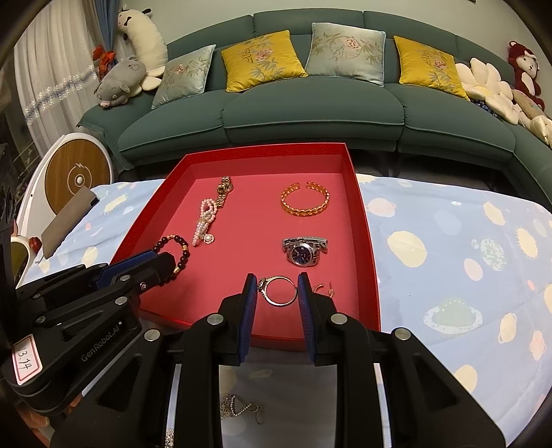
the point at 347,118 observed depth = 25.5 inches
camera range to the gold cuff near 305,203 = 10.1 inches
nearer of the silver watch near 304,250 and the red tray near 253,230 = the silver watch
measured depth of the point at 399,277 = 6.7 inches
camera distance difference the point at 329,140 vs the point at 373,322 = 24.6 inches
the point at 399,277 → the red tray near 253,230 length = 6.4 inches
the point at 244,253 observed depth = 8.6 inches
